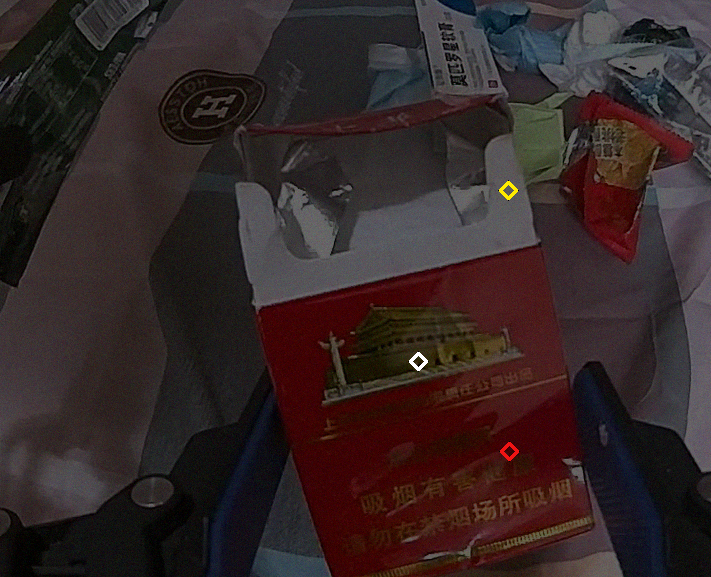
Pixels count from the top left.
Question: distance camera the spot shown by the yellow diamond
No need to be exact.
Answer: 11 cm

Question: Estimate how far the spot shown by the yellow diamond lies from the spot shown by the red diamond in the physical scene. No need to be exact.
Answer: 5 cm

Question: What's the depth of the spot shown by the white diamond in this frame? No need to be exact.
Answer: 10 cm

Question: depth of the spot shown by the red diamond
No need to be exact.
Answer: 10 cm

